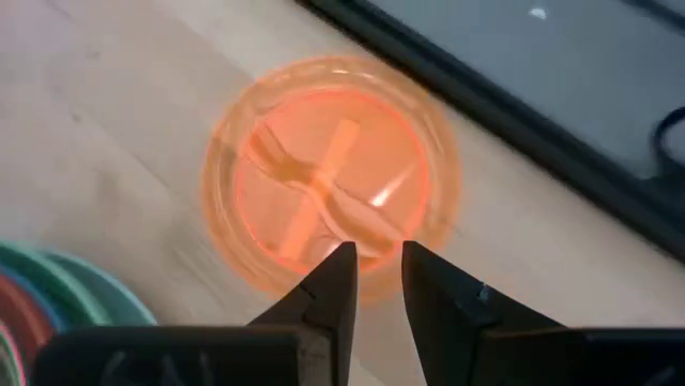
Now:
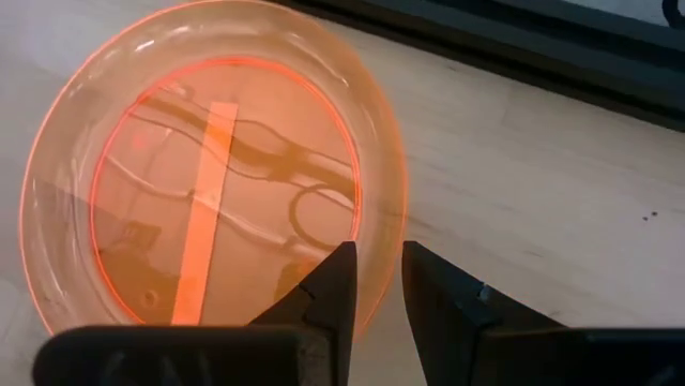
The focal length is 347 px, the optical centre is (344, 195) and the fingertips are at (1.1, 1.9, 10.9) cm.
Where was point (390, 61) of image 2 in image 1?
[463, 131]
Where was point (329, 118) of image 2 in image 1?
[417, 153]
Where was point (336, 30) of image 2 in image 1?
[435, 102]
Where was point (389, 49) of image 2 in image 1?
[465, 125]
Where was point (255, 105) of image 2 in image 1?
[370, 129]
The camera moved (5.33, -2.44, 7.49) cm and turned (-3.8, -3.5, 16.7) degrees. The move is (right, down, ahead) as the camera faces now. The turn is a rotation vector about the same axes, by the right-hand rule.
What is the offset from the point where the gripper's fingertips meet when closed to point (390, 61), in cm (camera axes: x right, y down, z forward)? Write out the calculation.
Same point in image 1: (463, 131)
Lens distortion: small
Corrected for the turn = (463, 131) rotated by (3.8, 3.5, -16.7) degrees = (461, 69)
Disparity in x = 461 - 390 = 71 px
Pixels from centre = 461 - 344 = 117 px
Depth = (focal length * move right - pixels from centre * move ahead) / disparity = (347 * 5.33 - 117 * 7.49) / 71 = (1849.51 - 876.33) / 71 = 973.18 / 71 = 13.7 cm
Right of the camera = (x - centre x) * depth / focal length = (390 - 344) * 13.7 / 347 = 1.8 cm
Down from the camera = (y - centre y) * depth / focal length = (61 - 195) * 13.7 / 347 = -5.3 cm
Offset = (right, down, depth) - fingertips = (1.8, -5.3, 13.7) - (1.1, 1.9, 10.9) = (0.7, -7.2, 2.8) cm
Between the fingers? no
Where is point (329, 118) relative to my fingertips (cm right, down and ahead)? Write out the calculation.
Same point in image 1: (417, 153)
Lens distortion: small
Corrected for the turn = (417, 153) rotated by (3.8, 3.5, -16.7) degrees = (421, 106)
Disparity in x = 421 - 329 = 92 px
Pixels from centre = 421 - 344 = 77 px
Depth = (focal length * move right - pixels from centre * move ahead) / disparity = (347 * 5.33 - 77 * 7.49) / 92 = (1849.51 - 576.73) / 92 = 1272.78 / 92 = 13.8 cm
Right of the camera = (x - centre x) * depth / focal length = (329 - 344) * 13.8 / 347 = -0.6 cm
Down from the camera = (y - centre y) * depth / focal length = (118 - 195) * 13.8 / 347 = -3.1 cm
Offset = (right, down, depth) - fingertips = (-0.6, -3.1, 13.8) - (1.1, 1.9, 10.9) = (-1.7, -5.0, 2.9) cm
Between the fingers? no
